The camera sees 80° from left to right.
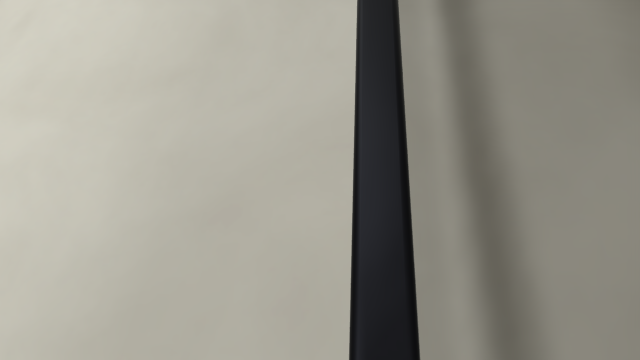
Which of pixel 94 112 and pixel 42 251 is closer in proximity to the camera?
pixel 42 251

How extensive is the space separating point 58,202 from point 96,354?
23.6cm

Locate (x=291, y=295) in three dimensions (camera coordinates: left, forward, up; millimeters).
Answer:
(31, 418, -127)

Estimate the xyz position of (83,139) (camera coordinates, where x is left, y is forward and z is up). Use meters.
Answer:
(0.370, 0.597, 0.063)

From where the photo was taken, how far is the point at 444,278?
0.400 m

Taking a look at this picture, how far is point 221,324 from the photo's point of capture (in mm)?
416

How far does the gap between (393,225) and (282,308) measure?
24.2cm

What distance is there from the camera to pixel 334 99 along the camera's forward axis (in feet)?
1.804

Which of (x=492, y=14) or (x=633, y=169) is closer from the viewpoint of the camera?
(x=633, y=169)

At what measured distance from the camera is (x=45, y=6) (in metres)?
0.823

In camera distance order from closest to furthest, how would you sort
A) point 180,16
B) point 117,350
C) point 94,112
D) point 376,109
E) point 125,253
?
1. point 376,109
2. point 117,350
3. point 125,253
4. point 94,112
5. point 180,16

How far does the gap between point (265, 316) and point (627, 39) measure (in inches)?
23.24

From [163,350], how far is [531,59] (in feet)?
1.934

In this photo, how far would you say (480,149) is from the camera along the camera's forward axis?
0.469 m

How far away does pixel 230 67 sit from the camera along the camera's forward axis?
24.51 inches

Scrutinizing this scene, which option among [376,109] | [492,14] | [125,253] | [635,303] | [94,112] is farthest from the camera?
[94,112]

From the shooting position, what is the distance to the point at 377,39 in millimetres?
294

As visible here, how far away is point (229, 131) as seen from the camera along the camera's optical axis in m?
0.553

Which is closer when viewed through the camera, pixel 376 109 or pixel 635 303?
pixel 376 109

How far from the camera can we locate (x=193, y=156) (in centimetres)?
54.1

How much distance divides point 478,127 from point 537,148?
0.072 metres

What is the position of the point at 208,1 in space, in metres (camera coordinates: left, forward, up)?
(0.213, 0.727, 0.341)

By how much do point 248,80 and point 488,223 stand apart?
0.404 meters
